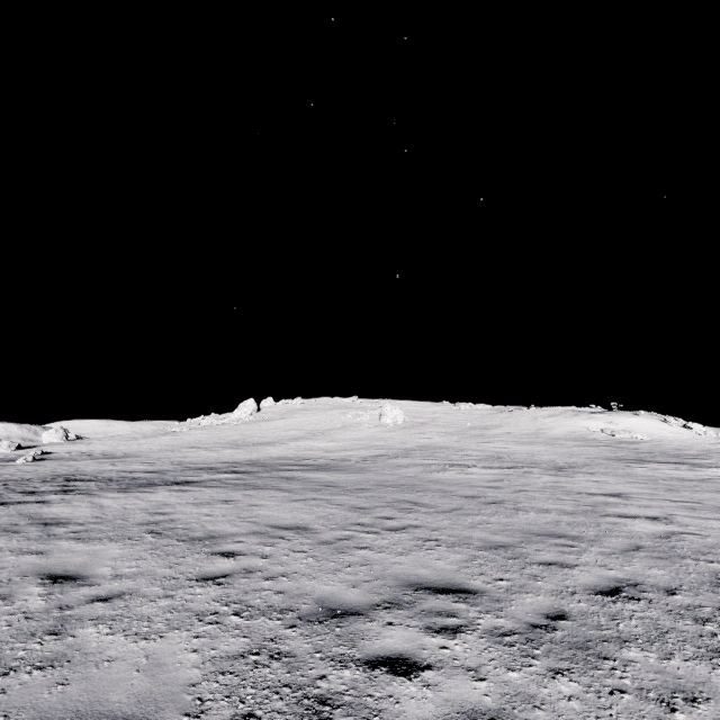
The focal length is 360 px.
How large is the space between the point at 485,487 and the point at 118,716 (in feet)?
41.9

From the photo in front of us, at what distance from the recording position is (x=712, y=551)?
695 centimetres

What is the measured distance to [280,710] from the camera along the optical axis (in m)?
2.90

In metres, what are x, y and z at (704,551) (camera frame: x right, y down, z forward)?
(6.65, 3.70, 6.95)

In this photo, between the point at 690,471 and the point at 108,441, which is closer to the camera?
the point at 690,471

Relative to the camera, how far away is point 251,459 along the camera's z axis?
24.5 metres

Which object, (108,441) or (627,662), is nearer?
(627,662)

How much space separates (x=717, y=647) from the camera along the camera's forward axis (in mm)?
3842

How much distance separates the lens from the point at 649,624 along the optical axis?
4281mm

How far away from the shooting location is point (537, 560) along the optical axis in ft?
20.9

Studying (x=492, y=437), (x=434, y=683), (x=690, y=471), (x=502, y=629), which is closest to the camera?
(x=434, y=683)

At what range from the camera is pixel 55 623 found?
4141mm

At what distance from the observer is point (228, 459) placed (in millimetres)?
24953

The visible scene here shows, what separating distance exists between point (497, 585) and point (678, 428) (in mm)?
40883

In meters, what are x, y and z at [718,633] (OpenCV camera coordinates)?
(4.09, 3.12, 4.11)

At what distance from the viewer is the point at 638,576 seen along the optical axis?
5.72m

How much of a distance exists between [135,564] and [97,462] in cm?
2419

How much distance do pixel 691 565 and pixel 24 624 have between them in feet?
32.2

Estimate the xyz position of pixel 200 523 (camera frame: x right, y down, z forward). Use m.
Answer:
(-3.77, 3.88, 8.52)

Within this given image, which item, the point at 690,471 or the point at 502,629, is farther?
the point at 690,471

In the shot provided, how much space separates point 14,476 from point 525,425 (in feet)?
131

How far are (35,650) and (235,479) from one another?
40.3 feet

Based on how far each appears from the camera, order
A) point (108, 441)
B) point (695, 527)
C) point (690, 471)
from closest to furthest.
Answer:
point (695, 527)
point (690, 471)
point (108, 441)
